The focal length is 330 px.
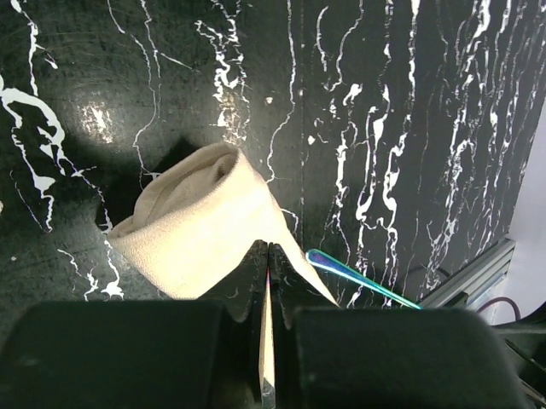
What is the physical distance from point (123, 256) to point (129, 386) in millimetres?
175

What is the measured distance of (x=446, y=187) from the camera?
0.408 meters

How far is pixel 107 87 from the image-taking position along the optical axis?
158mm

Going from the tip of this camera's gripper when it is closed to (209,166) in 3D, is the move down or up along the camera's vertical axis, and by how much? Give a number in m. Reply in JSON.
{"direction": "up", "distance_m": 0.041}

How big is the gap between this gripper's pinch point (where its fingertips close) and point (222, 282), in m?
0.055

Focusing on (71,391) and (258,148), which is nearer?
(71,391)

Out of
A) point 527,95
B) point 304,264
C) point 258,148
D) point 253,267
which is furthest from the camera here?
point 527,95

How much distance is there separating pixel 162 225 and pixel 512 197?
62.9 centimetres

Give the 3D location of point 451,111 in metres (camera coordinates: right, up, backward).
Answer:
(0.194, 0.105, -0.360)

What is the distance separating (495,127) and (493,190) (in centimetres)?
11.3

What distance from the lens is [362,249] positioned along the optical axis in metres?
0.334

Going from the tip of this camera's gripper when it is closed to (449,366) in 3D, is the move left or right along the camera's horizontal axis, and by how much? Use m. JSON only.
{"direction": "right", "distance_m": 0.018}

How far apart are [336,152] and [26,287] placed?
8.63 inches

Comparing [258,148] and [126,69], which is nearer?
[126,69]

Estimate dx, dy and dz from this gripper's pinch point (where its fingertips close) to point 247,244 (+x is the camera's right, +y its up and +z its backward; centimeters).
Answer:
(-1.4, -0.3, -5.7)

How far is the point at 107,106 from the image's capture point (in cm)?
16.0

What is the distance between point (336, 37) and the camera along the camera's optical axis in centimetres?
23.4

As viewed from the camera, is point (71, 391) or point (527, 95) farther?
point (527, 95)

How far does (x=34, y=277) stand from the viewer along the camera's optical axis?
163mm

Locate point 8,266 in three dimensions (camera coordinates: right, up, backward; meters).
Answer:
(-0.125, -0.028, -0.155)

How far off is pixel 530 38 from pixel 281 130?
41.5cm

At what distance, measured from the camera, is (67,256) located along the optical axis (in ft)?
0.557

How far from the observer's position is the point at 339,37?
0.234m

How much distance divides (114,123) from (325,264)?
0.207 metres

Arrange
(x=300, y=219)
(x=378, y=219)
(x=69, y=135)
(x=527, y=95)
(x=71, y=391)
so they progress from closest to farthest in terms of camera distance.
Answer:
(x=71, y=391) → (x=69, y=135) → (x=300, y=219) → (x=378, y=219) → (x=527, y=95)

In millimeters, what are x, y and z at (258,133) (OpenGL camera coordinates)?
(-11, 49, -218)

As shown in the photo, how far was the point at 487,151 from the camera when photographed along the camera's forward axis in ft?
1.480
